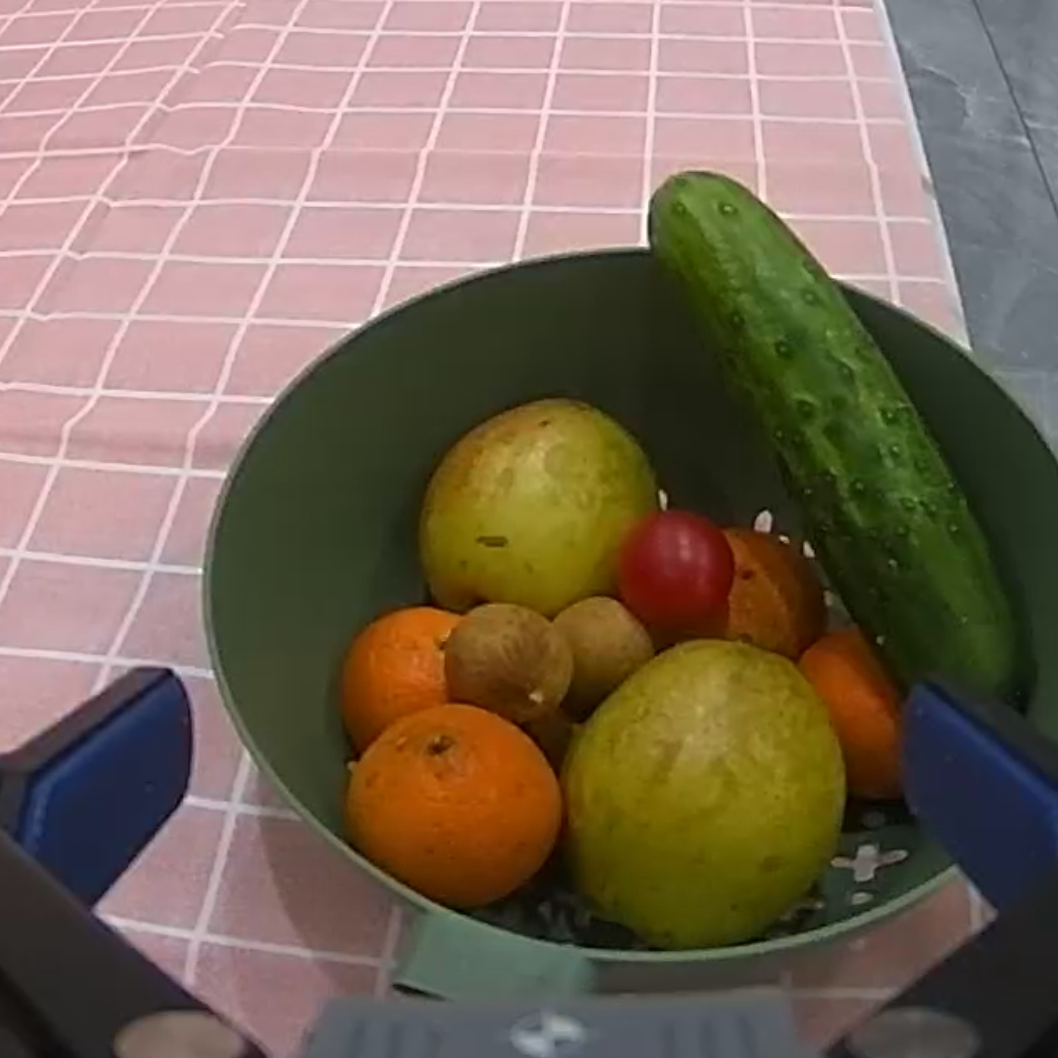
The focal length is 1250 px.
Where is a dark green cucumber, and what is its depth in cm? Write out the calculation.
Position in the image: (897, 535)
Endpoints: (782, 465), (909, 398)
Apparent size = √((909 - 782)² + (465 - 398)²) = 144 px
Real size ≈ 3.3 cm
Distance = focal length × real size / apparent size = 1250 × 3.3 / 144 = 28.6 cm
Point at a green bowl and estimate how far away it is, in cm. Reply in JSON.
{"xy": [314, 543], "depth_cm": 30.6}
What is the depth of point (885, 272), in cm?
46.2
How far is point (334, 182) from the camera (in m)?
0.52
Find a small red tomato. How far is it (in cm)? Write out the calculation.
Position in the image: (673, 573)
Endpoints: (617, 577), (732, 577)
Apparent size = 732 - 617 = 115 px
Real size ≈ 2.8 cm
Distance = focal length × real size / apparent size = 1250 × 2.8 / 115 = 30.4 cm
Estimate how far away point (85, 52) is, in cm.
63.0
